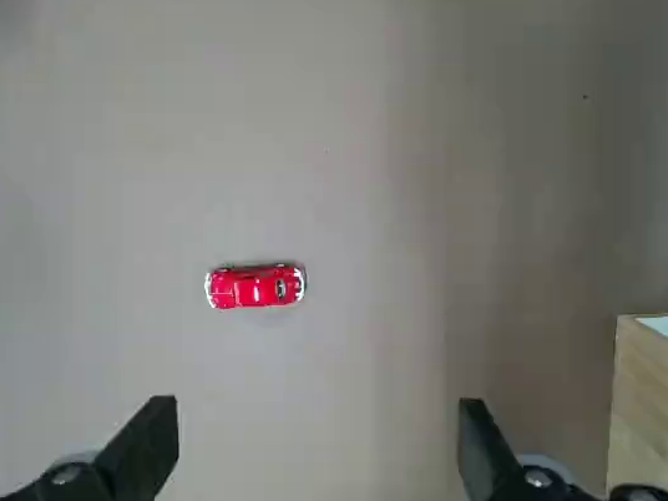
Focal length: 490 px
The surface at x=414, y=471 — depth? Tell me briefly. Looks like 24.9 inches.
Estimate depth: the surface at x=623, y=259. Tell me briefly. 22.5 inches, roughly.
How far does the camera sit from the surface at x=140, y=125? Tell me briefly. Looks like 22.0 inches.
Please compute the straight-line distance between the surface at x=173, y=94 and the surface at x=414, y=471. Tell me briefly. 21.9 inches or so.
